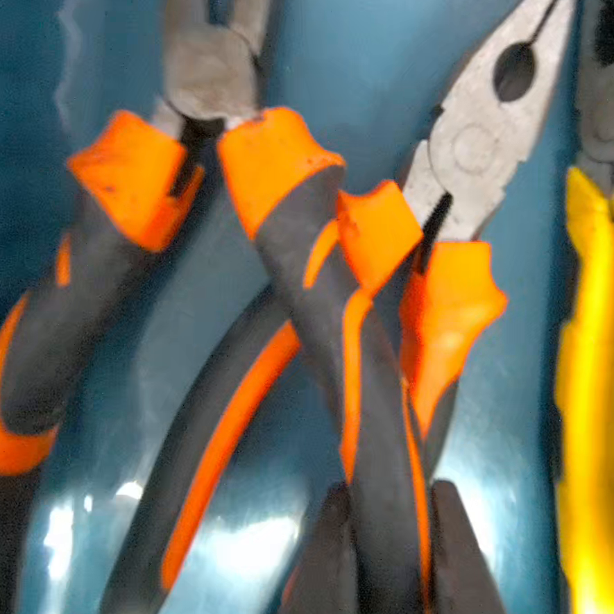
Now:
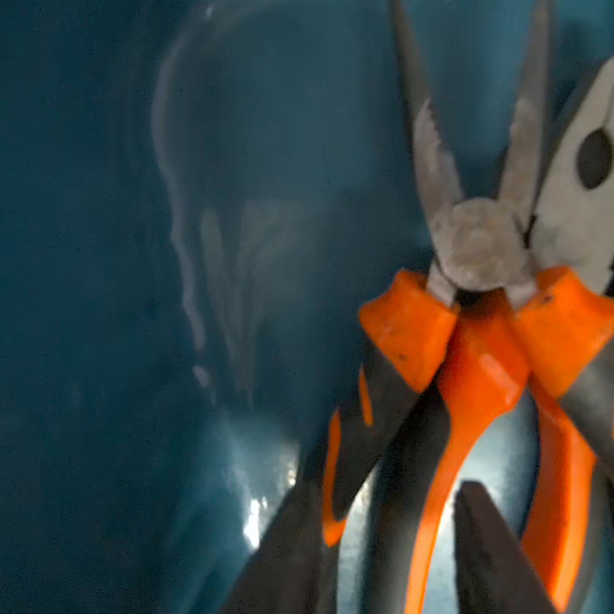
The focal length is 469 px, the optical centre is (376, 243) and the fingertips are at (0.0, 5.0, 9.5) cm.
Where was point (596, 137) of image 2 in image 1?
[522, 54]
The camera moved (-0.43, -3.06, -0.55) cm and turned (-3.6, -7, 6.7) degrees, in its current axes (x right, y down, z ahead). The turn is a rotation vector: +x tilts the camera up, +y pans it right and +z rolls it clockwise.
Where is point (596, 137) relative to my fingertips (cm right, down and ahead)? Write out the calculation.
Same point in image 1: (522, 54)
Lens distortion: small
Corrected for the turn = (522, 54) rotated by (3.6, 7, -6.7) degrees = (566, -11)
Parallax in y = -11 - 137 = -148 px
Pixels from centre = -11 - 243 = -254 px
Depth = (focal length * move down - pixels from centre * move ahead) / parallax = (469 * (-3.06) - (-254) * (-0.55)) / (-148) = (-1435.14 - 139.7) / (-148) = -1574.84 / (-148) = 10.6 cm
Right of the camera = (x - centre x) * depth / focal length = (596 - 376) * 10.6 / 469 = 5.0 cm
Down from the camera = (y - centre y) * depth / focal length = (137 - 243) * 10.6 / 469 = -2.4 cm
Offset = (right, down, depth) - fingertips = (5.0, -2.4, 10.6) - (0.0, 5.0, 9.5) = (5.0, -7.4, 1.1) cm
Between the fingers? no
